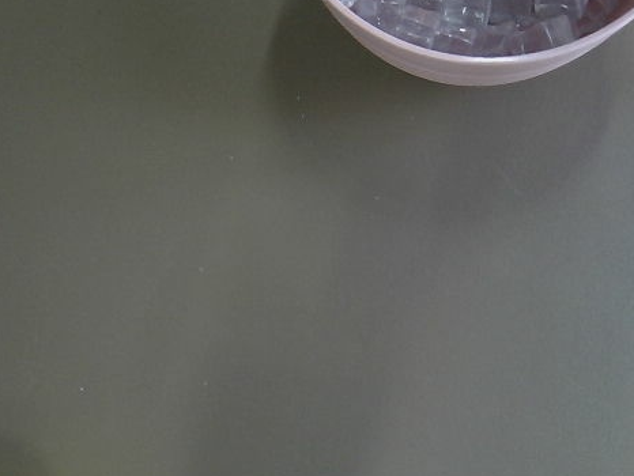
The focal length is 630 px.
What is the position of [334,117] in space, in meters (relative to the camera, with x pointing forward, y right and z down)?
(0.374, 0.010, -0.071)

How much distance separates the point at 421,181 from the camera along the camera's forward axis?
1.184 feet

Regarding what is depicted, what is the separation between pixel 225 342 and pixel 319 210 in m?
0.092

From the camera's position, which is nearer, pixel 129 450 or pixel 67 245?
pixel 129 450

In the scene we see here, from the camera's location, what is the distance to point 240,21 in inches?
15.48

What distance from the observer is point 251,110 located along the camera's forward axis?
0.382 metres

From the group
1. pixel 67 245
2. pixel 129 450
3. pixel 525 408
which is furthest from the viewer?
pixel 67 245

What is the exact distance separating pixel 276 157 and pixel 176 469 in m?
0.185

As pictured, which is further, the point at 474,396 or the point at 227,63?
the point at 227,63

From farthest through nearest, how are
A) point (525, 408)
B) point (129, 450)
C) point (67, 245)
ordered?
point (67, 245) > point (129, 450) > point (525, 408)

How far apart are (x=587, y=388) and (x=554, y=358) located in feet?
0.075

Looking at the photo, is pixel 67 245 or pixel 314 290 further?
pixel 67 245

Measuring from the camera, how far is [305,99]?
0.379 m

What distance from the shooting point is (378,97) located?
373mm

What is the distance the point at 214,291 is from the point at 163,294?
2.9 centimetres

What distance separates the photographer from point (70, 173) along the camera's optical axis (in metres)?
0.389

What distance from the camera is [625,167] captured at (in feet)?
1.137

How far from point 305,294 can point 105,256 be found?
0.394 ft

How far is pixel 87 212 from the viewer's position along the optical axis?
384mm

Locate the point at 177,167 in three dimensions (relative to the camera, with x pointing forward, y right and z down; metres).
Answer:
(0.381, -0.082, -0.041)

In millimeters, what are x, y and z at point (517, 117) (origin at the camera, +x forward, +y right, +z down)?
(360, 117, -70)

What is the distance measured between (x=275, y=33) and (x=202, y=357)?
0.650 ft

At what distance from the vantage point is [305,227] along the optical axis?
0.365 metres
